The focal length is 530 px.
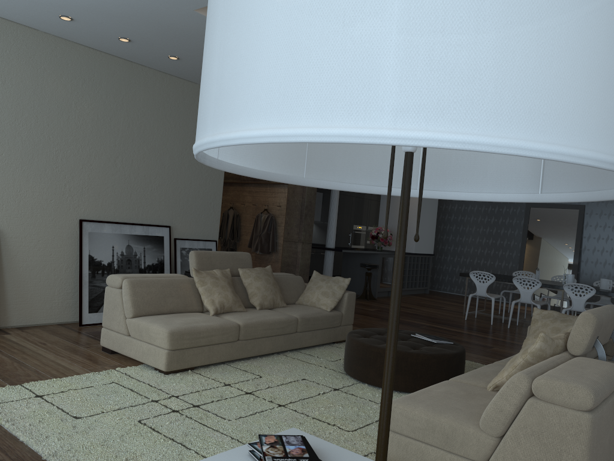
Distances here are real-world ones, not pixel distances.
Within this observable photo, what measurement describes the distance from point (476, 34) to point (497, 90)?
6 centimetres

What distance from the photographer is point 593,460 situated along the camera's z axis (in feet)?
7.59

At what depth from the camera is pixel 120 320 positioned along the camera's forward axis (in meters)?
4.57

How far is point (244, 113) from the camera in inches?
25.1

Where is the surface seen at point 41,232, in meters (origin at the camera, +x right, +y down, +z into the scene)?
(-2.75, 0.02, 5.50)

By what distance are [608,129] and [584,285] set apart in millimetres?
7934

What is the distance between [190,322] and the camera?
14.7 feet

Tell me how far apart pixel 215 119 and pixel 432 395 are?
2.67 meters

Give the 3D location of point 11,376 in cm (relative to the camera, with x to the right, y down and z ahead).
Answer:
(-214, 106, 385)

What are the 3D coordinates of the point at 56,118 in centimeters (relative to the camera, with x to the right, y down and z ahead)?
(-260, -116, 553)

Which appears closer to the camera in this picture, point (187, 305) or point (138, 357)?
point (138, 357)

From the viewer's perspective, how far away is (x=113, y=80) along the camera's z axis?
5.99 meters

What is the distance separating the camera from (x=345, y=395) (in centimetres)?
405

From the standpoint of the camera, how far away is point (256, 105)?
623 mm

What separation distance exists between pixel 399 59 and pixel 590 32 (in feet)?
0.67

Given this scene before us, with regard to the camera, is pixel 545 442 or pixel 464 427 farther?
pixel 464 427

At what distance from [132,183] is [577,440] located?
5319 millimetres

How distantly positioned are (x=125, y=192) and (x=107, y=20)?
200 cm

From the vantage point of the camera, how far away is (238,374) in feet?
14.3

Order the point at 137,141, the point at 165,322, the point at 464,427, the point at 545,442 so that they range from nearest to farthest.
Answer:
the point at 545,442, the point at 464,427, the point at 165,322, the point at 137,141

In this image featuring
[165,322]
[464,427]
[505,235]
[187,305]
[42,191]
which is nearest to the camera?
[464,427]

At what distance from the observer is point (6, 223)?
17.2 feet
